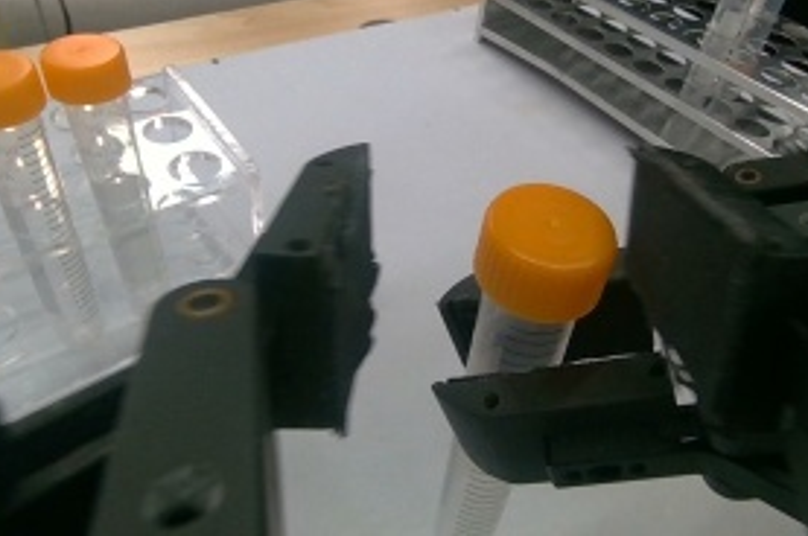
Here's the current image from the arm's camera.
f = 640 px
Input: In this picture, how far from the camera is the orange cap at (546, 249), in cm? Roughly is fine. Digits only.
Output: 9
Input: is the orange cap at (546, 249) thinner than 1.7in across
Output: yes
